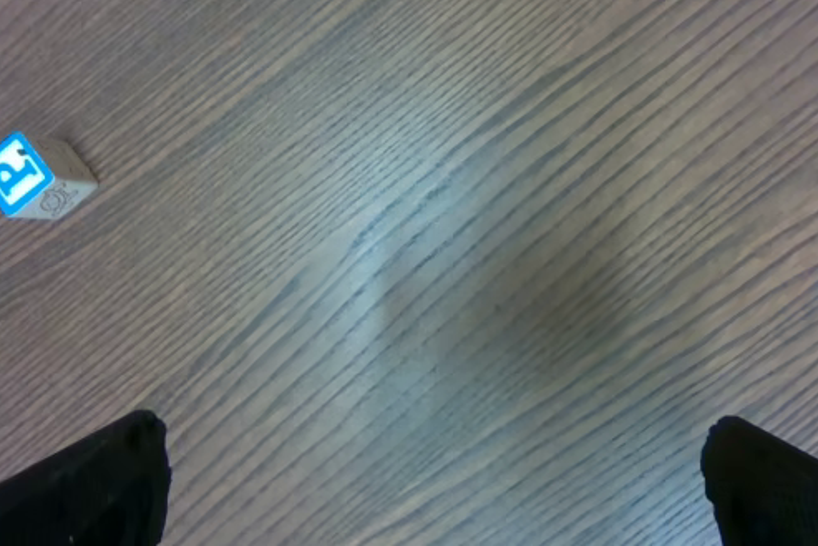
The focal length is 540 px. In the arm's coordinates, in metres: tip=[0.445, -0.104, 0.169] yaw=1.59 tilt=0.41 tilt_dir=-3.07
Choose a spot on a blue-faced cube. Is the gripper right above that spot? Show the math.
Blue-faced cube: at (34, 178)
Going straight down, the gripper lands at: (459, 308)
Offset right in the image ≈ -0.198 m
Offset up in the image ≈ 0.063 m
Image right, in the arm's axes = (cos(yaw), sin(yaw)) = (cos(1.59), sin(1.59)) = (-0.019, 1.000)
Image up, in the arm's axes = (-sin(yaw), cos(yaw)) = (-1.000, -0.019)
Move = offset right · image right + offset up · image up = -0.198 · (-0.019, 1.000) + 0.063 · (-1.000, -0.019) = (-0.059, -0.199) m
New position = tip + move = (0.445, -0.104) + (-0.059, -0.199) = (0.386, -0.303) m
Distance to move = √((-0.059)² + (-0.199)²) = 0.208 m
Lined up (within 0.02 m)? 0.208 ≥ 0.02, so no
